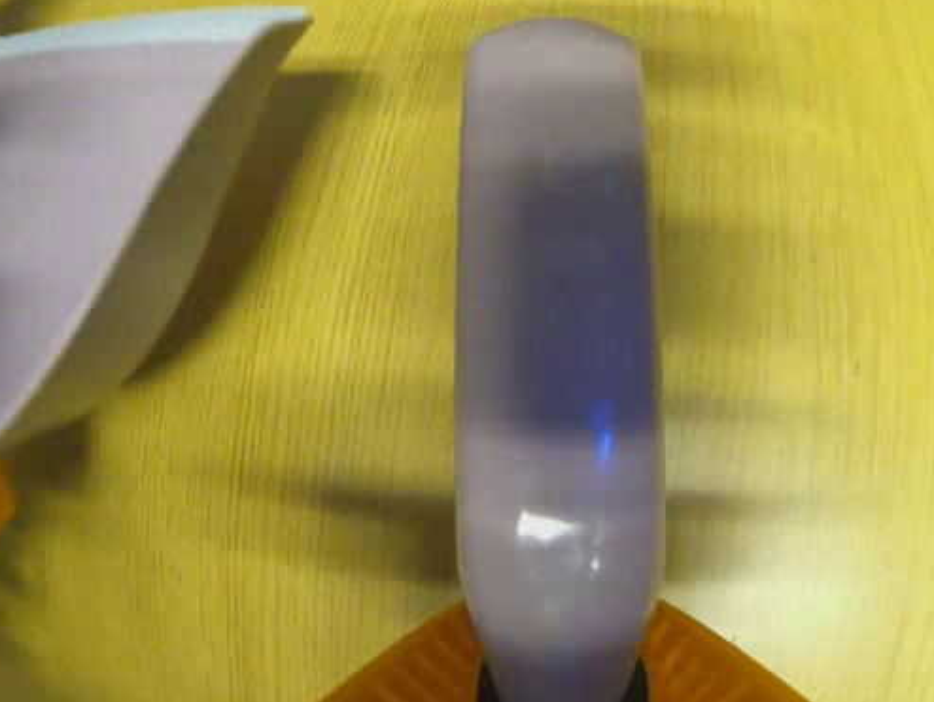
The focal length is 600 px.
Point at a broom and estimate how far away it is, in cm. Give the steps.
Location: (553, 337)
Opposite edges: (458, 524), (662, 524)
Span in the image = 662 - 458 = 204 px
Real span ≈ 3.4 cm
Depth = focal length * real span / span in the image = 600 * 3.4 / 204 = 10.0 cm
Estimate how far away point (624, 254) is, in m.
0.100
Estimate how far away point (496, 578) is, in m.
0.095
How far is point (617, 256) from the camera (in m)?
0.100
